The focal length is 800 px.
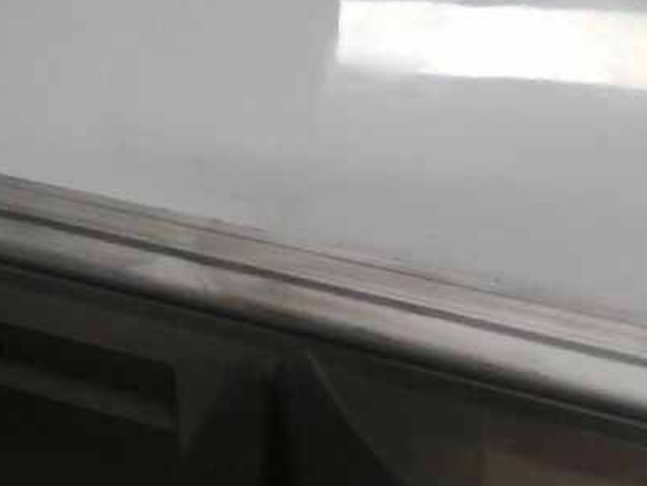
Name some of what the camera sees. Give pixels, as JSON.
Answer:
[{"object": "rail", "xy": [238, 266]}]

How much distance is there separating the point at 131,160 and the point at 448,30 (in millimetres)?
88

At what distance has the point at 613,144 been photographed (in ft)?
0.627

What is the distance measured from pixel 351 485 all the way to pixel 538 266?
4.60 inches

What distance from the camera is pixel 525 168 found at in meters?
0.192

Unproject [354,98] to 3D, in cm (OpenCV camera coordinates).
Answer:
(0.8, -3.6, 19.9)

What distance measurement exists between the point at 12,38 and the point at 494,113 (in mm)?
130

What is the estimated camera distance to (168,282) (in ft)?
0.575

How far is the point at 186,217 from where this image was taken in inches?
7.35

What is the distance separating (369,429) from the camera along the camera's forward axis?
0.584ft

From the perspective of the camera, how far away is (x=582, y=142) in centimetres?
19.2

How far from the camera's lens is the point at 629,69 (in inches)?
7.62

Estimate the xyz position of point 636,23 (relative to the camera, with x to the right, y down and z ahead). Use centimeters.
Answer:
(7.5, -5.3, 19.5)

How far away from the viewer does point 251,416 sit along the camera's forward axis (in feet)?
0.310

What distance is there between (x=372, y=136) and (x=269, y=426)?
0.115 metres
